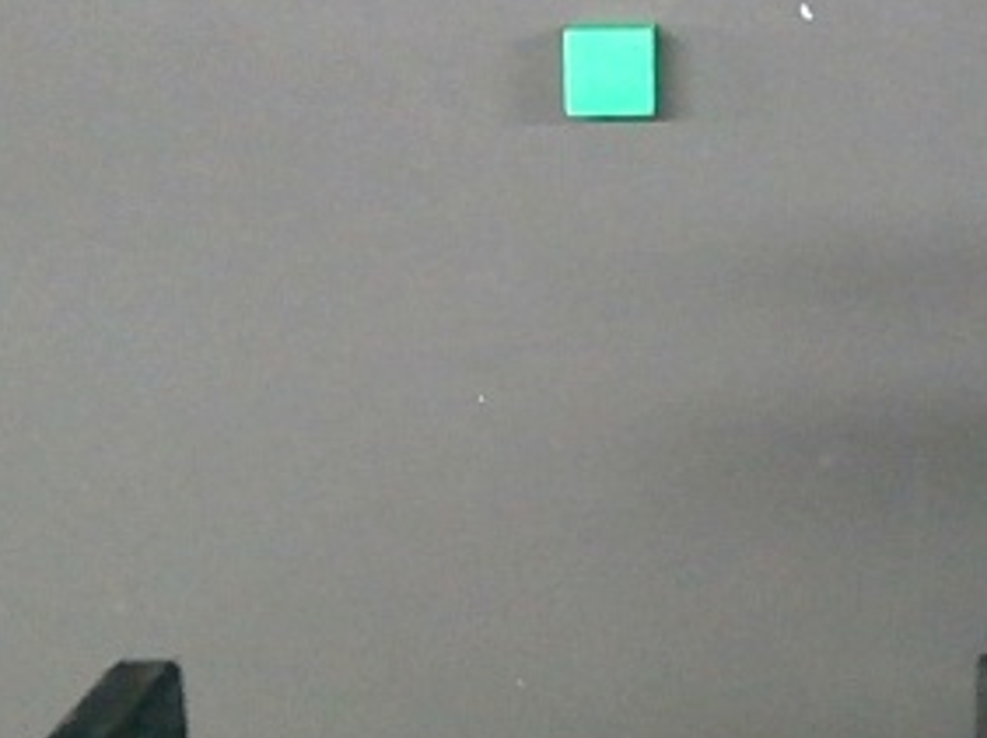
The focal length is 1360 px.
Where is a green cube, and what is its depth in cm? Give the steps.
Pixel: (610, 71)
Edge pixels: (561, 71), (659, 71)
Size in pixels = 659 - 561 = 98 px
True size ~ 4.0 cm
Distance from the camera = focal length * true size / size in pixels = 1360 * 4.0 / 98 = 55.5 cm
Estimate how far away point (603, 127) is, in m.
0.589
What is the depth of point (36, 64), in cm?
59.0
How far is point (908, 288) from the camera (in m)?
0.601
